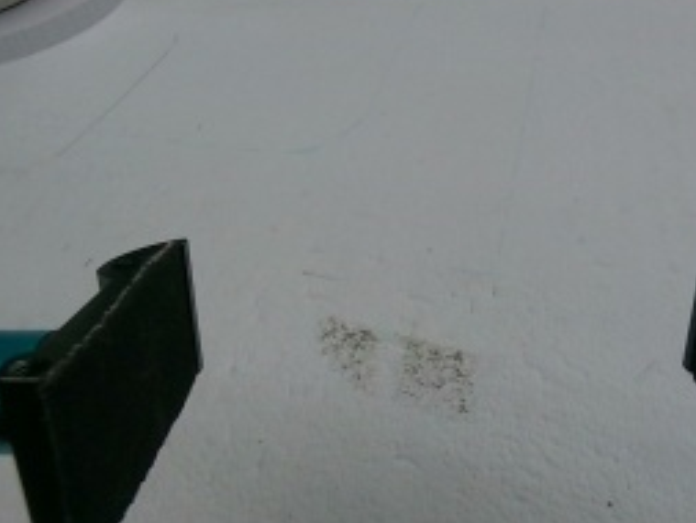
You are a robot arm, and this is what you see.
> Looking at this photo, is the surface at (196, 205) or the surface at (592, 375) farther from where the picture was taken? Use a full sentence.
Of the surface at (196, 205) and the surface at (592, 375), the camera is farther from the surface at (196, 205).
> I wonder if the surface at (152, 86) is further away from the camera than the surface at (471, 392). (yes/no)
Yes.
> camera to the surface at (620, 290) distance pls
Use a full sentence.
From the look of it, the surface at (620, 290) is 19.2 cm from the camera.
